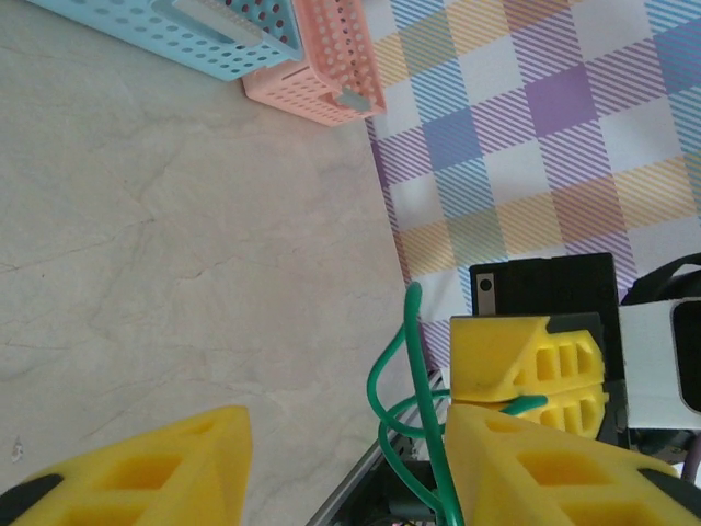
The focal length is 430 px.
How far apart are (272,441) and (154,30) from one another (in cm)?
33.2

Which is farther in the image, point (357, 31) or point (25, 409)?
point (357, 31)

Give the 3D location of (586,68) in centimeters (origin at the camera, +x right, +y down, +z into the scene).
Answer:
(37.0, -29.9, 64.9)

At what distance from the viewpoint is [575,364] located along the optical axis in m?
0.149

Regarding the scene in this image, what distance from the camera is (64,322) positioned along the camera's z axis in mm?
239

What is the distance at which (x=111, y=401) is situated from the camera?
9.95 inches

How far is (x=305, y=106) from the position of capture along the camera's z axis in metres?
0.493

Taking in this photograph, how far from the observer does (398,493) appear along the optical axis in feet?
1.539

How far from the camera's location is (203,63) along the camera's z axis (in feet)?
1.203

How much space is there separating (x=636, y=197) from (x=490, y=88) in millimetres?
285

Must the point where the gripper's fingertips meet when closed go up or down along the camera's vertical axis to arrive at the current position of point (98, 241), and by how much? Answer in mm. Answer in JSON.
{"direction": "up", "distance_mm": 49}

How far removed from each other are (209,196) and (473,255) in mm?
517

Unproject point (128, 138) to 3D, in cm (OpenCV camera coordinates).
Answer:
(-15.3, -8.9, 30.4)

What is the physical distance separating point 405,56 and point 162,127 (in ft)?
1.869

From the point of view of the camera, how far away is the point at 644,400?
17.1 centimetres

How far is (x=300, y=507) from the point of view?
0.376 meters

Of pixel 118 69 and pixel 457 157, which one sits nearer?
pixel 118 69

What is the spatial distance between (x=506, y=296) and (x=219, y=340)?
8.88 inches

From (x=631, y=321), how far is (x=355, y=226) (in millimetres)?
447

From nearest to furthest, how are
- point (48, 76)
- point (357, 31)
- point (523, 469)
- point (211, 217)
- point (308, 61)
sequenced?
1. point (523, 469)
2. point (48, 76)
3. point (211, 217)
4. point (308, 61)
5. point (357, 31)

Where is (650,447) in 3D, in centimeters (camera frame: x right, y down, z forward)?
(19.1, 11.5, 26.6)

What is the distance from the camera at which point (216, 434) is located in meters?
0.075

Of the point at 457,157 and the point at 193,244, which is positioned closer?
the point at 193,244

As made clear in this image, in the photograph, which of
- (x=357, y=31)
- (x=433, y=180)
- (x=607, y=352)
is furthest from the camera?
(x=433, y=180)

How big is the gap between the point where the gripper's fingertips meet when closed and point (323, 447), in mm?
364

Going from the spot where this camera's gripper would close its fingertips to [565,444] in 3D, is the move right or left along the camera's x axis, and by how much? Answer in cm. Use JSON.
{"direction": "right", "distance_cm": 3.6}

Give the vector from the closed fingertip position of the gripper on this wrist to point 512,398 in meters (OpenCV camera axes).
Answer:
(0.051, 0.006, 0.038)
